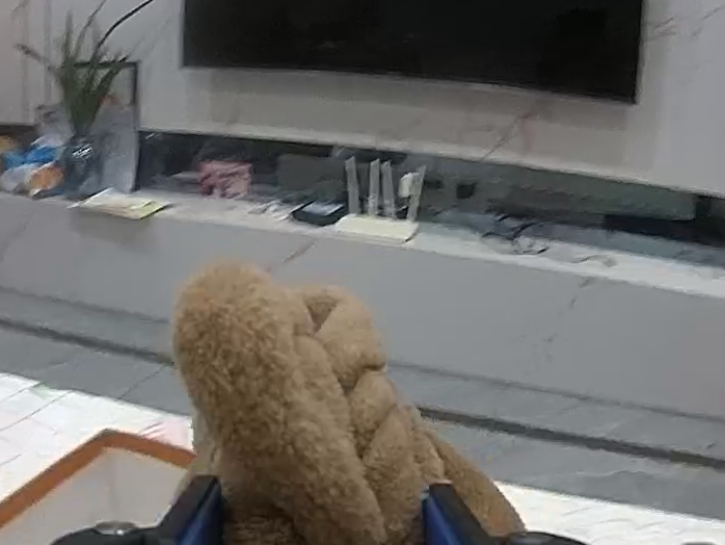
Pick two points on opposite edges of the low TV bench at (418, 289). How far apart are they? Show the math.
True span ≈ 31.6 cm
Edges: (404, 366), (430, 233)
Apparent span = sqrt((430 - 404)^2 + (366 - 233)^2) = 136 px
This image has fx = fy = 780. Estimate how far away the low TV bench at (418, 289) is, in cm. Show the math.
Distance = focal length * true span / apparent span = 780 * 31.6 / 136 = 181.2 cm
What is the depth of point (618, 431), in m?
1.590
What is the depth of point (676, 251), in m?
1.773
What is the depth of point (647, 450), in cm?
151.1
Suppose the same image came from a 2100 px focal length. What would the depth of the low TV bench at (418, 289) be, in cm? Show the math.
Distance = focal length * true span / apparent span = 2100 * 31.6 / 136 = 487.9 cm
